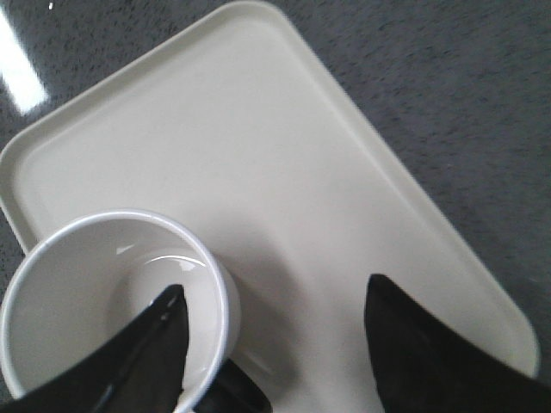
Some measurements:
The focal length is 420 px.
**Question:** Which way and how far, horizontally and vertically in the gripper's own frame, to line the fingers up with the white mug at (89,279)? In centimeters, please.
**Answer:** Left: 9.2 cm and down: 4.0 cm.

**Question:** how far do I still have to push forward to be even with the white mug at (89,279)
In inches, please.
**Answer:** 3.3 in.

